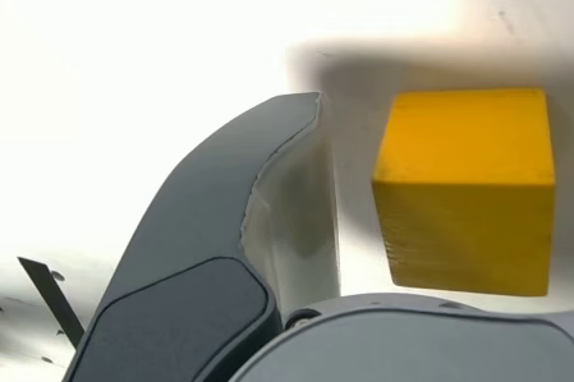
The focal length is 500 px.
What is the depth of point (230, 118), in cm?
17.2
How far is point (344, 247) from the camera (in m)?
0.20
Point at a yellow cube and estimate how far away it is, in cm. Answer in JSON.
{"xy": [463, 187], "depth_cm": 10.8}
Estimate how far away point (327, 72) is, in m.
0.15
